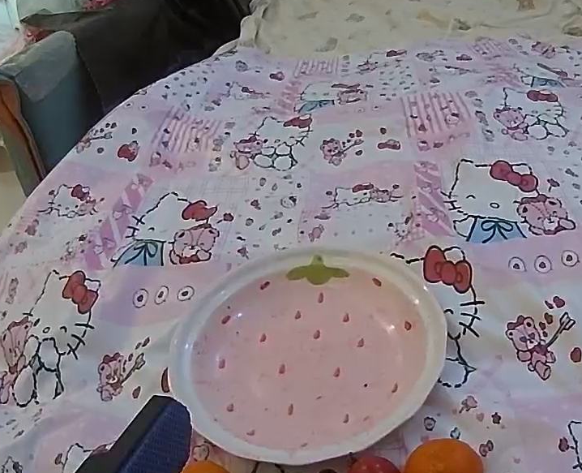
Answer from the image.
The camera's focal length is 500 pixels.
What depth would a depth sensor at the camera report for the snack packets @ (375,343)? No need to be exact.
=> can't see any snack packets
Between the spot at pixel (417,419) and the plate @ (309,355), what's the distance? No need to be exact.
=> about 4 inches
